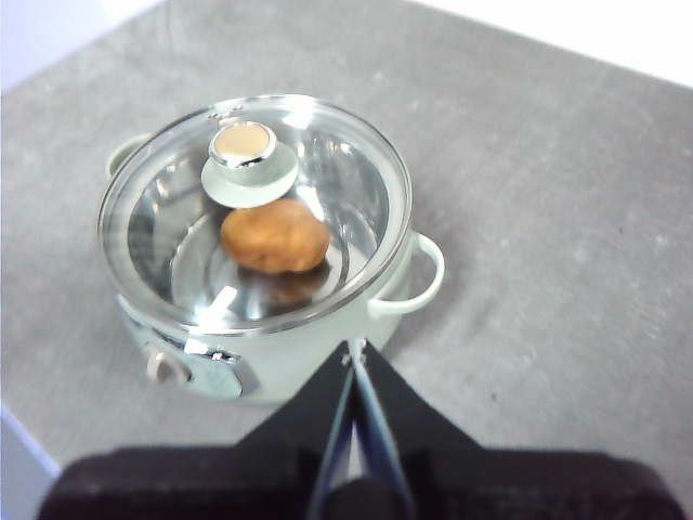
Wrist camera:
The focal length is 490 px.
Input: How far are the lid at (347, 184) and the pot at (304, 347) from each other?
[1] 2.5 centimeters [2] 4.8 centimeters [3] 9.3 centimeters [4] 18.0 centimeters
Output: 4
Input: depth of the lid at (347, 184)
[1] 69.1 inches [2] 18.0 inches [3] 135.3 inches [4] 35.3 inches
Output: 2
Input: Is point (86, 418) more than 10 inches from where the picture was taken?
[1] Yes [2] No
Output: 1
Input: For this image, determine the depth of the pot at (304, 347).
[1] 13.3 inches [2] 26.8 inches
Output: 1
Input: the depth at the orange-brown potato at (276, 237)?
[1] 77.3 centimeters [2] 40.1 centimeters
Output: 2
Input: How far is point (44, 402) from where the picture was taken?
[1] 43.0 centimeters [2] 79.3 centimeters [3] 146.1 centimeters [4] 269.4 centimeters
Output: 1
